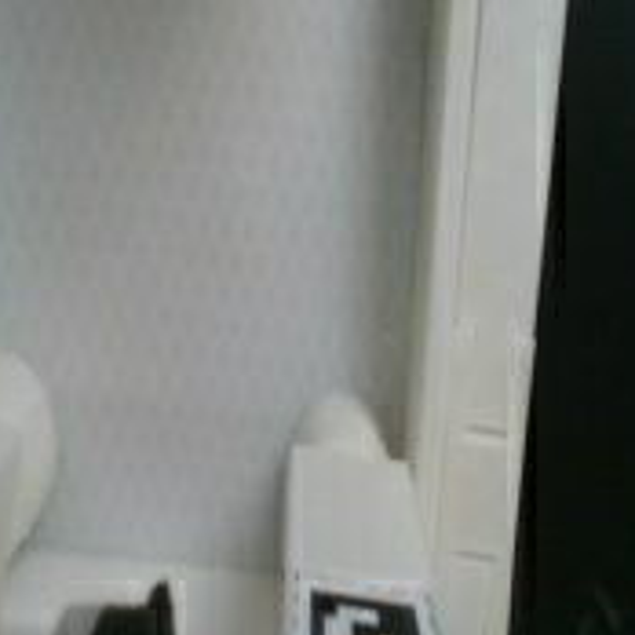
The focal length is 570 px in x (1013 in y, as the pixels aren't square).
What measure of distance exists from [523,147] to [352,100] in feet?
0.164

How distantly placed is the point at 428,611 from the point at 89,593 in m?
0.110

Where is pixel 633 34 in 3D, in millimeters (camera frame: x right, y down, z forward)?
(93, -47, 168)

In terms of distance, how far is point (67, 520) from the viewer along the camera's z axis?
184 millimetres

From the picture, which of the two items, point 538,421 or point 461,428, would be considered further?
point 538,421

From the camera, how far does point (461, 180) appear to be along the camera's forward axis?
0.478ft

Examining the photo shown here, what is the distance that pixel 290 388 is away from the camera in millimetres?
179

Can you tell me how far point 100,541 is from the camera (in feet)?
0.608

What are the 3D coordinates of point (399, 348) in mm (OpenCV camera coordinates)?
(25, 5, 178)

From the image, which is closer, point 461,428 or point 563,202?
point 461,428

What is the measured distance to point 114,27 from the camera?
0.545ft

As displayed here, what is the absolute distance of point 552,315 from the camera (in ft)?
0.586

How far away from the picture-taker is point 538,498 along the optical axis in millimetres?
186

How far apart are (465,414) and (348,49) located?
0.220 ft

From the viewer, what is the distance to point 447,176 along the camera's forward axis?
146mm

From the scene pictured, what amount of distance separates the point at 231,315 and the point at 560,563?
117mm
